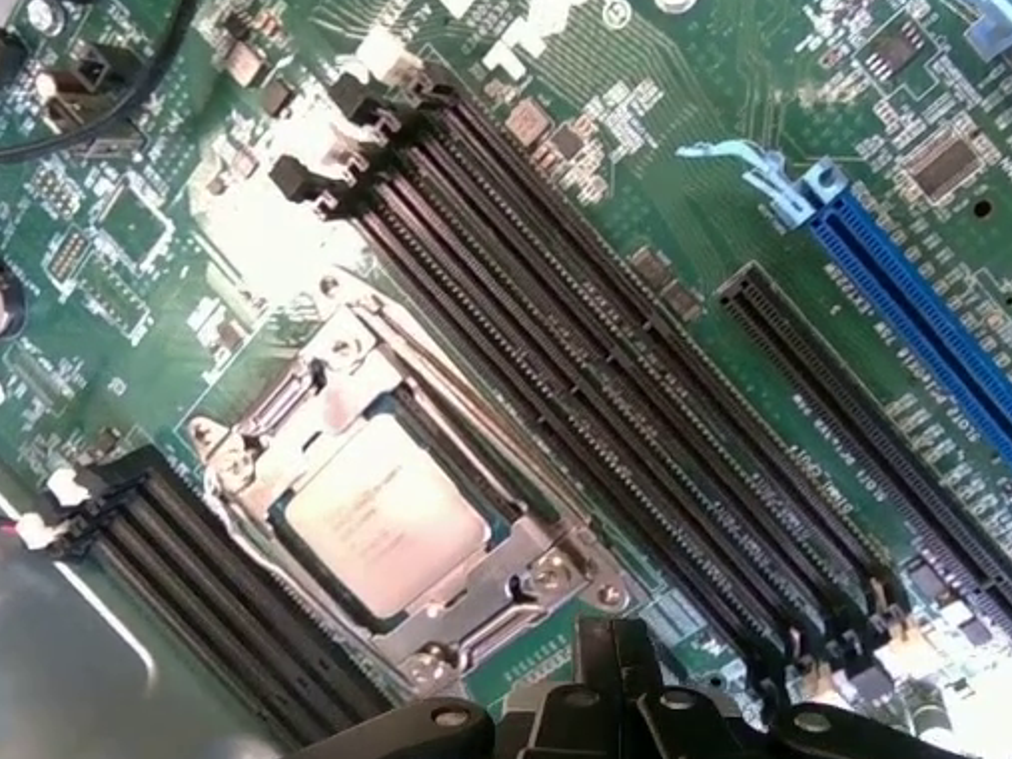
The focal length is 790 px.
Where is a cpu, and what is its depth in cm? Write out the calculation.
Pixel: (384, 514)
Edge pixels: (325, 461), (442, 578)
Apparent size = √((442 - 325)² + (578 - 461)²) = 165 px
Physical size ≈ 3.9 cm
Distance from the camera = focal length · physical size / apparent size = 790 · 3.9 / 165 = 18.7 cm
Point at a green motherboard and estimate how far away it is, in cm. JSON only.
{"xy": [571, 60], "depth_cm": 15.0}
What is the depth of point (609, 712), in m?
0.109
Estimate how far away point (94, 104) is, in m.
0.171
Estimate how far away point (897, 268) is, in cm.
13.6
